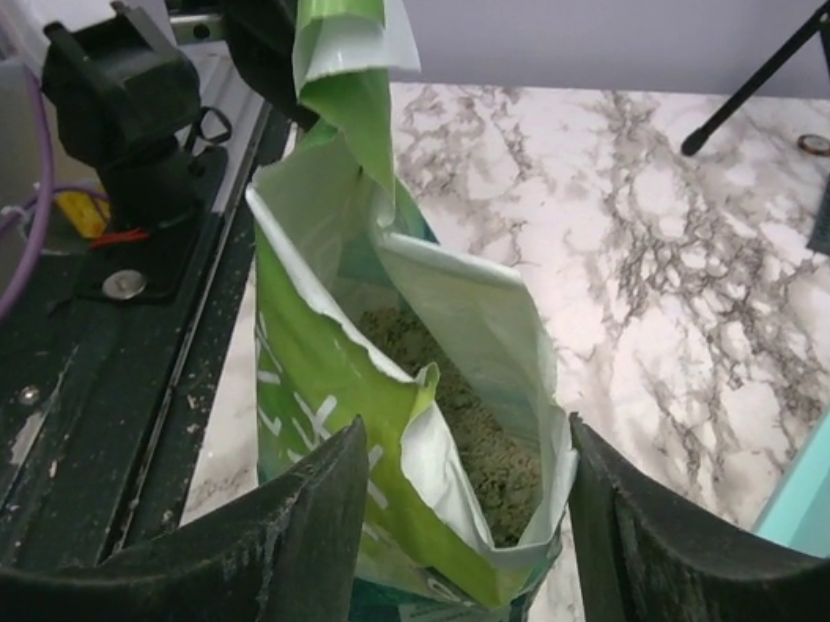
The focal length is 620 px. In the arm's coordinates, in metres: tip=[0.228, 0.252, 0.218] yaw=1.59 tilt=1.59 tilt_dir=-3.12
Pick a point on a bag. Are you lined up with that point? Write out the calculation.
Bag: at (421, 614)
Going straight down, the gripper lands at: (443, 600)
Gap right in the image ≈ -0.007 m
Gap up in the image ≈ -0.006 m
Image right, in the arm's axes = (cos(yaw), sin(yaw)) = (cos(1.59), sin(1.59)) = (-0.019, 1.000)
Image up, in the arm's axes = (-sin(yaw), cos(yaw)) = (-1.000, -0.019)
Move = gap right * image right + gap up * image up = -0.007 * (-0.019, 1.000) + (-0.006) * (-1.000, -0.019) = (0.006, -0.007) m
Goal = tip + move = (0.228, 0.252) + (0.006, -0.007) = (0.234, 0.245) m
Length of the move = sqrt(0.006^2 + (-0.007)^2) = 0.009 m
Lined up (within 0.02 m)? 0.009 < 0.02, so yes
